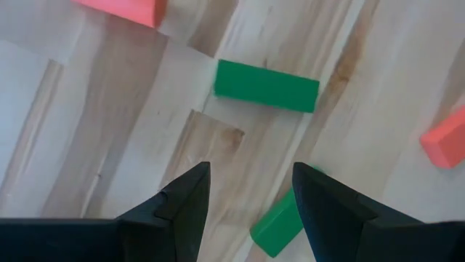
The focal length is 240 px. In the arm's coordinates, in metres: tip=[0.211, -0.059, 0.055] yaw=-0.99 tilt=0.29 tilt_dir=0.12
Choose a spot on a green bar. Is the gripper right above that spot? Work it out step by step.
Green bar: at (266, 86)
Where the gripper would land: (235, 149)
Gap right in the image: about 0.020 m
Gap up in the image: about 0.047 m
Image right, in the arm's axes = (cos(yaw), sin(yaw)) = (cos(-0.99), sin(-0.99)) = (0.549, -0.836)
Image up, in the arm's axes = (-sin(yaw), cos(yaw)) = (0.836, 0.549)
Move = gap right * image right + gap up * image up = 0.020 * (0.549, -0.836) + 0.047 * (0.836, 0.549) = (0.050, 0.009) m
Goal = tip + move = (0.211, -0.059) + (0.050, 0.009) = (0.261, -0.050) m
Distance to move = sqrt(0.050^2 + 0.009^2) = 0.051 m
Lined up (within 0.02 m)? 0.051 >= 0.02, so no
